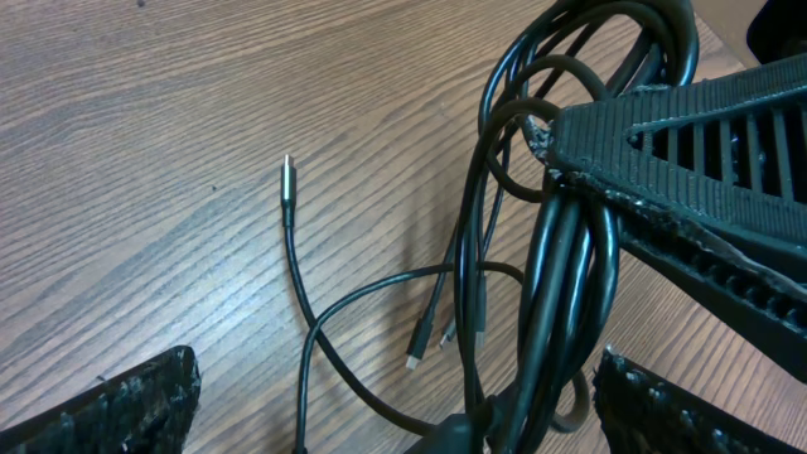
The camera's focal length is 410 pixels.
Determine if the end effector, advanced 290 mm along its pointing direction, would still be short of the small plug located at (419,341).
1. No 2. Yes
1
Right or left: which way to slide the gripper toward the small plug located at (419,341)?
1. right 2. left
1
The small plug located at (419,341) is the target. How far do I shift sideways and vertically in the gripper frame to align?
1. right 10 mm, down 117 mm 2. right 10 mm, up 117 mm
1
